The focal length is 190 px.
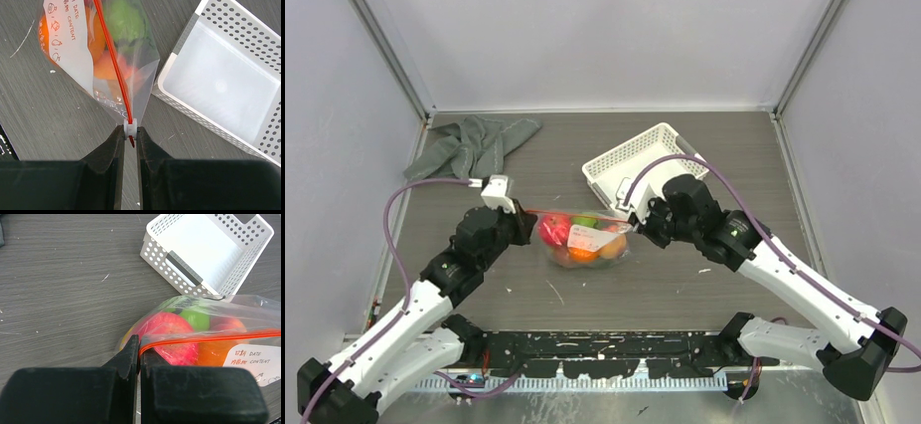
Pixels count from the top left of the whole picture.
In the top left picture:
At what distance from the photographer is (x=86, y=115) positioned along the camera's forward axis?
1.119 ft

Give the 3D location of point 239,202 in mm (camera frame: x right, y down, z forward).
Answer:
(16, 16, 30)

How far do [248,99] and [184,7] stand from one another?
24.5 cm

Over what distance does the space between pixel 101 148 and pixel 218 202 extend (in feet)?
0.239

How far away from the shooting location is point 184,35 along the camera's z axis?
30.3 centimetres

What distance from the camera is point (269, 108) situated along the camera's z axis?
0.435m

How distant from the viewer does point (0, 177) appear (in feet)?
0.102

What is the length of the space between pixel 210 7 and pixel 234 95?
0.188 m

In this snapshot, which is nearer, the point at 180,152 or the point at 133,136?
the point at 133,136

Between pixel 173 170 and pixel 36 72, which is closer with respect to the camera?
pixel 173 170

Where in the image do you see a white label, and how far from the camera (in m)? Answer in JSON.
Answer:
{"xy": [68, 28], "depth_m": 0.176}

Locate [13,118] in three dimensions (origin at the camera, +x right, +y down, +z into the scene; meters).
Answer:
(-0.217, 0.024, 0.310)

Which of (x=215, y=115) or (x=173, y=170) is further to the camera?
(x=215, y=115)

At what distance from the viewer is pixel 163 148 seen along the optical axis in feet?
1.236

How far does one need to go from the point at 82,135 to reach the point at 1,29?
0.230 metres

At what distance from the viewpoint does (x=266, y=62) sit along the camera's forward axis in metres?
0.417

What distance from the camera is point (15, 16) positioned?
0.316 metres

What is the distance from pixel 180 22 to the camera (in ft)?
1.294
